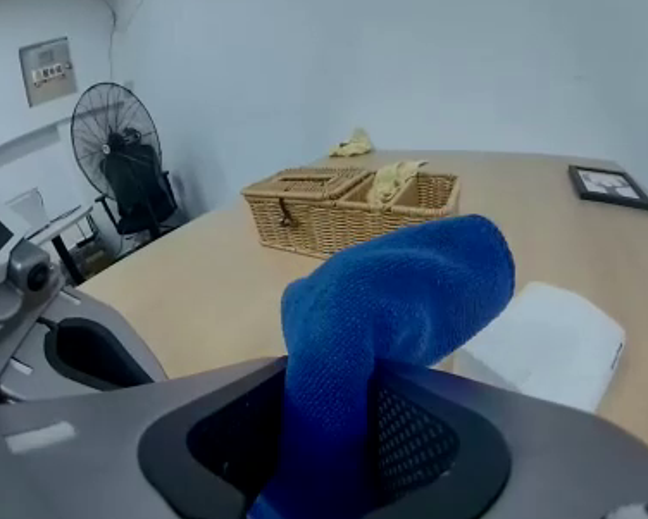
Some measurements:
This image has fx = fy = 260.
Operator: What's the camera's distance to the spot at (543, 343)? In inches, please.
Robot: Around 5.1 in.
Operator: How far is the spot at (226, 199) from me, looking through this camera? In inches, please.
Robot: Around 69.2 in.
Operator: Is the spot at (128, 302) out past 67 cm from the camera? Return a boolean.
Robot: False
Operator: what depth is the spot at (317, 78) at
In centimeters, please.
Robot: Around 91.8 cm.
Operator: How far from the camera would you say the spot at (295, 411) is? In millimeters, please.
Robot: Around 81 mm.
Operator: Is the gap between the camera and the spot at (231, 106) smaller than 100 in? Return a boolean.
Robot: True
